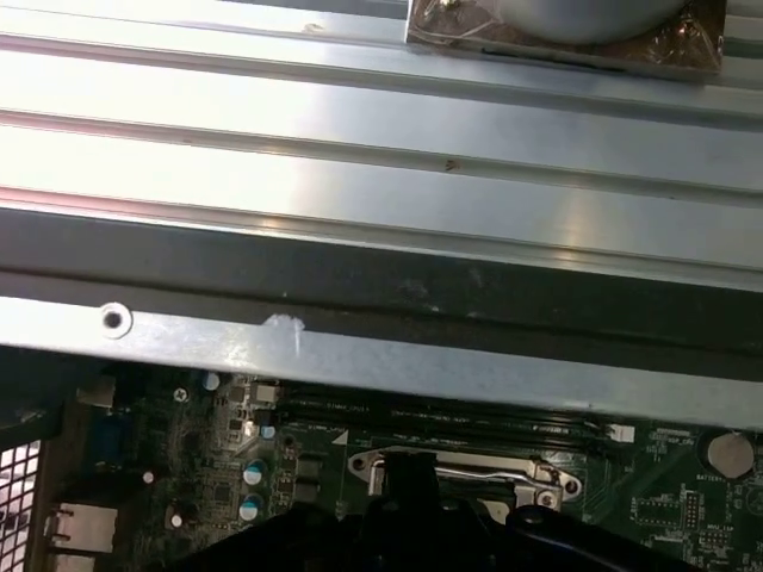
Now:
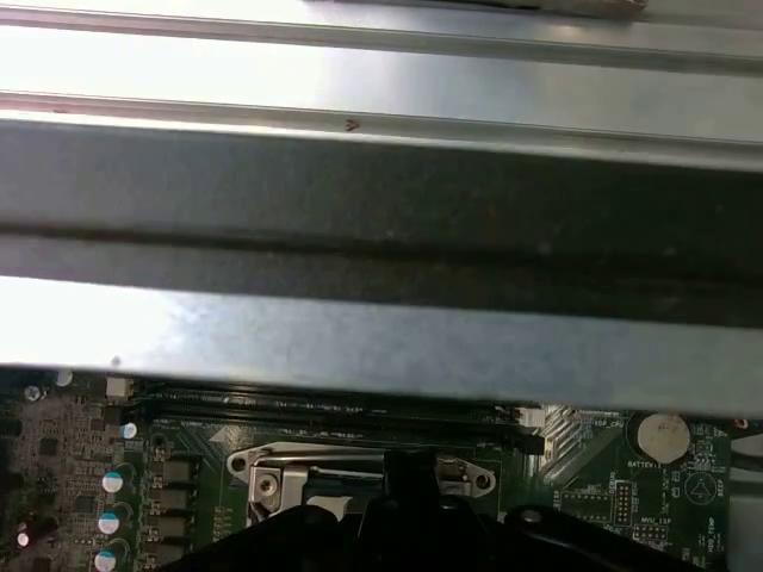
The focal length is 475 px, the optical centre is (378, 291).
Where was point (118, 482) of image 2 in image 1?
[257, 475]
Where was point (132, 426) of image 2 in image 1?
[272, 427]
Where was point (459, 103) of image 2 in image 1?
[549, 151]
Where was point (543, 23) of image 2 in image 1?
[625, 83]
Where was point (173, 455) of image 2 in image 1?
[302, 454]
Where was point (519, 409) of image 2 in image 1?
[610, 425]
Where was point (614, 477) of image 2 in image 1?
[684, 488]
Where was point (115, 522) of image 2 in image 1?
[254, 510]
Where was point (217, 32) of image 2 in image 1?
[336, 78]
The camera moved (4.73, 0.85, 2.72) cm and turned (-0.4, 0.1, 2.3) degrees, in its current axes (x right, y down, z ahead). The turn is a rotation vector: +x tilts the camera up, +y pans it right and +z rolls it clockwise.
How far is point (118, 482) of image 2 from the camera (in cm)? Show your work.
In image 1: (257, 475)
Lens distortion: small
Without the rotation = (257, 475) rotated by (0.4, -0.1, -2.3) degrees = (264, 476)
Shift in x = 264 - 118 = 146 px
Pixels from centre = 264 - 378 = -114 px
Depth = (focal length * move right - pixels from centre * move ahead) / shift = (475 * 4.73 - (-114) * 2.72) / 146 = (2246.75 - (-310.08)) / 146 = 2556.83 / 146 = 17.5 cm
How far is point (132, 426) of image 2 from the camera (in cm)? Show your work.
In image 1: (272, 427)
Lens distortion: small
Without the rotation = (272, 427) rotated by (0.4, -0.1, -2.3) degrees = (277, 428)
Shift in x = 277 - 132 = 145 px
Pixels from centre = 277 - 378 = -101 px
Depth = (focal length * move right - pixels from centre * move ahead) / shift = (475 * 4.73 - (-101) * 2.72) / 145 = (2246.75 - (-274.72)) / 145 = 2521.47 / 145 = 17.4 cm
